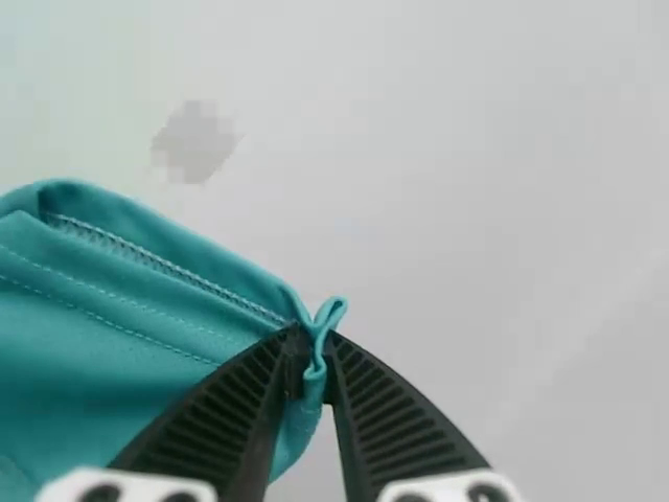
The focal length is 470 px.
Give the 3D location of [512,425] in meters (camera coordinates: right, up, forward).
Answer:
(0.176, -0.171, 0.458)

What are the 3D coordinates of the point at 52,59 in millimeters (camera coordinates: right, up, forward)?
(-231, 156, 394)

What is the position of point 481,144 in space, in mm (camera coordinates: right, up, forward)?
(136, 92, 428)

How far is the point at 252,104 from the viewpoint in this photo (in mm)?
408

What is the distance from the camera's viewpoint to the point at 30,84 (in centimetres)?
39.4

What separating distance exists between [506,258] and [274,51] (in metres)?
0.278

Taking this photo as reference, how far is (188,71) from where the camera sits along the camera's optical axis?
0.402 metres

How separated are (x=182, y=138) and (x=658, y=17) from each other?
44.2cm

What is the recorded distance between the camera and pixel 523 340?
1.474ft

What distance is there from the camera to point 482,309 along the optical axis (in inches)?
17.39

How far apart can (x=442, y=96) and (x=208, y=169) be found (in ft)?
0.709

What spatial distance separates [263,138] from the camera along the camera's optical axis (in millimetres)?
412

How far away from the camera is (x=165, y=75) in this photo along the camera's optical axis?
1.316 feet

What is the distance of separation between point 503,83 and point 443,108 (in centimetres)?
5.8

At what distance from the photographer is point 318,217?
421mm

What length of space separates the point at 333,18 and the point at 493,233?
237mm

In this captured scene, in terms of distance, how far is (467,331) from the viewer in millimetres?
442

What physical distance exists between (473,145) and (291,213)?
17.5cm
